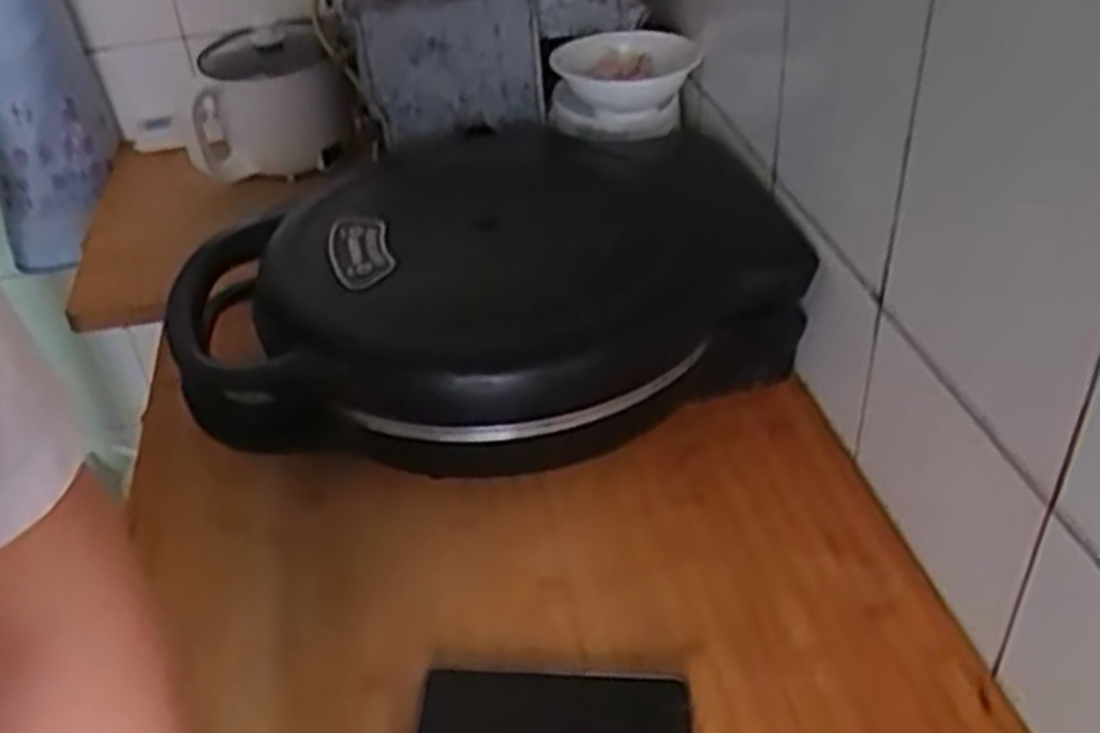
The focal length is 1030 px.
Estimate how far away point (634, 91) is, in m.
0.91
